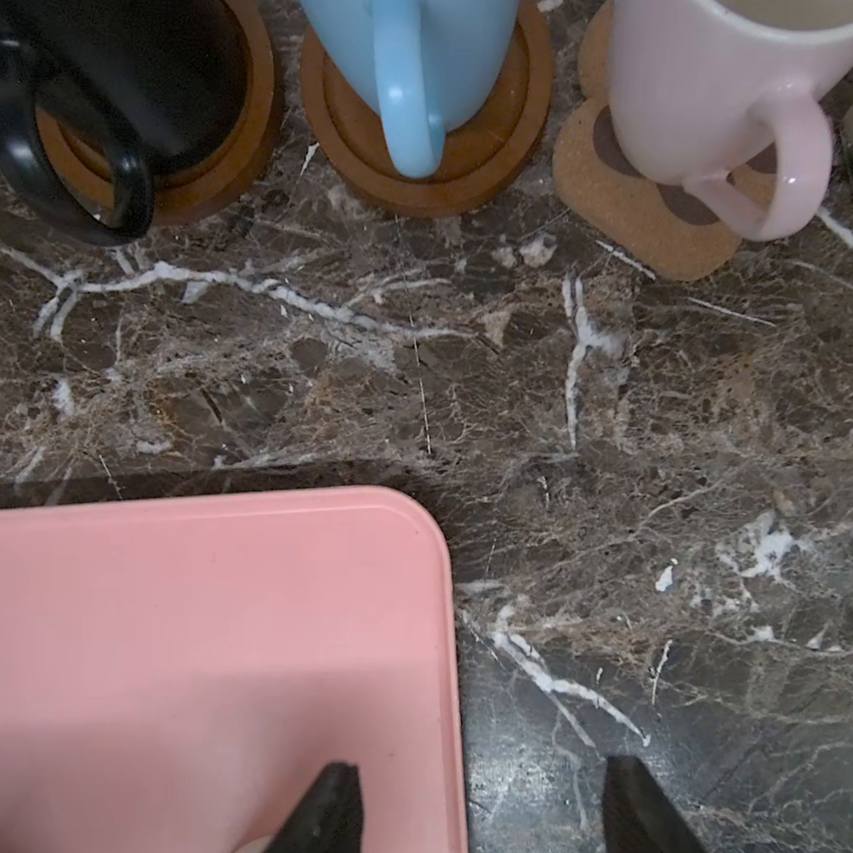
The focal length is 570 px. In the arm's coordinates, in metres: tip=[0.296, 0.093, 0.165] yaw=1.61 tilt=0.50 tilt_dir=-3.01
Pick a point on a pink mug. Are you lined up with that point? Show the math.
Pink mug: pixel (732, 47)
Where the gripper would land: (493, 603)
Error right in the image ≈ 0.064 m
Error up in the image ≈ 0.156 m
Image right, in the arm's axes = (cos(yaw), sin(yaw)) = (cos(1.61), sin(1.61)) = (-0.039, 0.999)
Image up, in the arm's axes = (-sin(yaw), cos(yaw)) = (-0.999, -0.039)
Move = error right * image right + error up * image up = 0.064 * (-0.039, 0.999) + 0.156 * (-0.999, -0.039) = (-0.158, 0.058) m
Target = tip + move = (0.296, 0.093) + (-0.158, 0.058) = (0.138, 0.151) m
Length of the move = sqrt((-0.158)^2 + 0.058^2) = 0.168 m
Lined up (within 0.02 m)? 0.168 >= 0.02, so no
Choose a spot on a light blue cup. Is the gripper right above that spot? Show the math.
Light blue cup: pixel (414, 33)
Where the gripper would land: (493, 603)
Error right in the image ≈ -0.019 m
Error up in the image ≈ 0.161 m
Image right, in the arm's axes = (cos(yaw), sin(yaw)) = (cos(1.61), sin(1.61)) = (-0.039, 0.999)
Image up, in the arm's axes = (-sin(yaw), cos(yaw)) = (-0.999, -0.039)
Move = error right * image right + error up * image up = -0.019 * (-0.039, 0.999) + 0.161 * (-0.999, -0.039) = (-0.160, -0.025) m
Target = tip + move = (0.296, 0.093) + (-0.160, -0.025) = (0.136, 0.068) m
Length of the move = sqrt((-0.160)^2 + (-0.025)^2) = 0.162 m
Lined up (within 0.02 m)? 0.162 >= 0.02, so no
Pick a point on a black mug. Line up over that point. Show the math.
Black mug: pixel (119, 50)
Where the gripper would land: (493, 603)
Error right in the image ≈ -0.122 m
Error up in the image ≈ 0.183 m
Image right, in the arm's axes = (cos(yaw), sin(yaw)) = (cos(1.61), sin(1.61)) = (-0.039, 0.999)
Image up, in the arm's axes = (-sin(yaw), cos(yaw)) = (-0.999, -0.039)
Move = error right * image right + error up * image up = -0.122 * (-0.039, 0.999) + 0.183 * (-0.999, -0.039) = (-0.178, -0.129) m
Target = tip + move = (0.296, 0.093) + (-0.178, -0.129) = (0.118, -0.036) m
Length of the move = sqrt((-0.178)^2 + (-0.129)^2) = 0.220 m
Already lined up (within 0.02 m)? 0.220 >= 0.02, so no
